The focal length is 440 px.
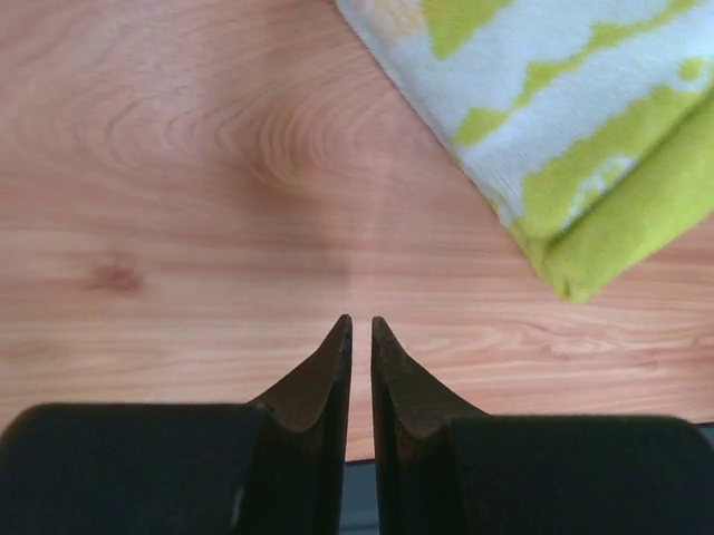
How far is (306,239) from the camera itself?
14.9 centimetres

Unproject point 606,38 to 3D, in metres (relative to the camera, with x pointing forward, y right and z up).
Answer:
(0.118, 0.066, 0.064)

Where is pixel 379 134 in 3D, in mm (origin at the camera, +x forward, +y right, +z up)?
(134, 5, 42)

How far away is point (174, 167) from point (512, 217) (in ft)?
0.345

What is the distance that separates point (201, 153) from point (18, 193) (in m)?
0.052

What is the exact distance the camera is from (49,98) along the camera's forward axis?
0.111m

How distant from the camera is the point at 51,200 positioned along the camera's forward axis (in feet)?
0.407

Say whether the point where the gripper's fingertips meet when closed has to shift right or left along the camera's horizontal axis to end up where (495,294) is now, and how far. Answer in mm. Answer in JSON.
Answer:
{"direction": "right", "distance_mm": 56}

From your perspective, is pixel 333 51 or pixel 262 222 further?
pixel 262 222

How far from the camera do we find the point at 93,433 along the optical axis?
0.105ft

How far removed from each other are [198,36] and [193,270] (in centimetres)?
7.1

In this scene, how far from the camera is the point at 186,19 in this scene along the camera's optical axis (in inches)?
4.24

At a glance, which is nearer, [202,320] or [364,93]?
[364,93]

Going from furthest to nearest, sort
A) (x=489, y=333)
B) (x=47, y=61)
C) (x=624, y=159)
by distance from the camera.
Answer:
1. (x=489, y=333)
2. (x=624, y=159)
3. (x=47, y=61)

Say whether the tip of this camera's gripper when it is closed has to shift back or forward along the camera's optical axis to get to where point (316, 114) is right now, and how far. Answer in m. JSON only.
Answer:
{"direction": "back", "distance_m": 0.022}

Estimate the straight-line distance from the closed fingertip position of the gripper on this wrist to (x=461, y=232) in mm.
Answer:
52

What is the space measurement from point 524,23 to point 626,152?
52 mm

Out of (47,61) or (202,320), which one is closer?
(47,61)

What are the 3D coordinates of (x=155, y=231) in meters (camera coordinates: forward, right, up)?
(0.136, -0.066, 0.012)

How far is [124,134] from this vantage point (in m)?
0.119

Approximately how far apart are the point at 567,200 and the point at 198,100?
11.2 centimetres

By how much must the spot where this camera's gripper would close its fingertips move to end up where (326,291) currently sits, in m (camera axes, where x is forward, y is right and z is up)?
(0.014, -0.013, 0.013)

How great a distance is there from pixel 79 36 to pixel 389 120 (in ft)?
0.272

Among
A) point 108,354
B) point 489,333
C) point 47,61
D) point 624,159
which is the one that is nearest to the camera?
point 47,61

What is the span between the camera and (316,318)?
169mm

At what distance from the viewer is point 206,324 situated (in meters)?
0.160

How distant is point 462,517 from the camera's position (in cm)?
2.9
